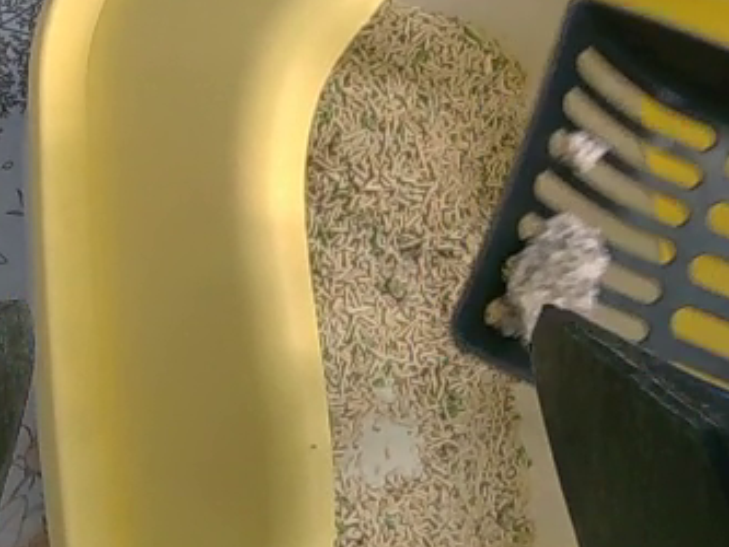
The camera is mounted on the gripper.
The distance between the lens and pixel x=557, y=449 is 14 centimetres.
Relative to the camera, pixel x=703, y=539 sits at a depth of 9 centimetres.
Of the two, pixel x=211, y=353 and pixel x=688, y=33, the farther is pixel x=688, y=33.
From the lens, pixel x=616, y=200 is about 22 centimetres away.
